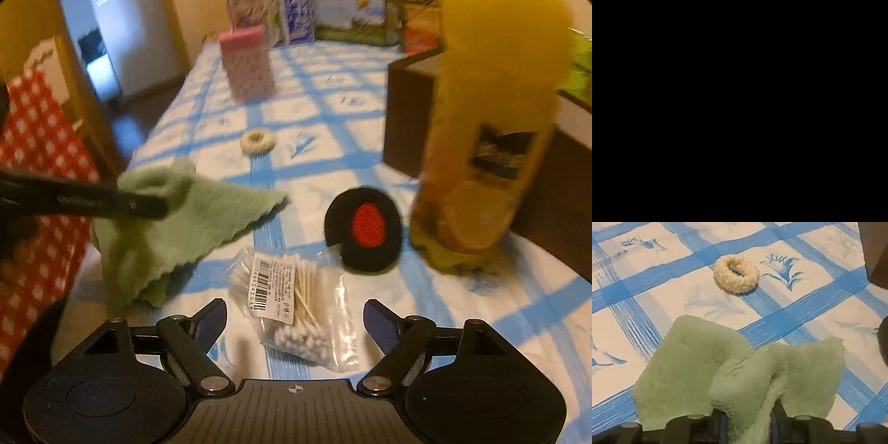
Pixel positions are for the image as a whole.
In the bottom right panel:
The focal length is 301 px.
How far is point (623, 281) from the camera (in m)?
0.279
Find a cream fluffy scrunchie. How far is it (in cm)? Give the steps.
Position in the image: (736, 274)
Edge pixels: (712, 268), (759, 281)
Apparent size = sqrt((759 - 712)^2 + (281 - 268)^2) = 49 px
Actual size ≈ 4.8 cm
Depth = focal length * actual size / apparent size = 301 * 4.8 / 49 = 29.5 cm
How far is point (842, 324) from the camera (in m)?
0.285
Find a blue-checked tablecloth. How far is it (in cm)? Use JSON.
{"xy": [598, 270], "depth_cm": 28.4}
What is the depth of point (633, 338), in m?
0.237
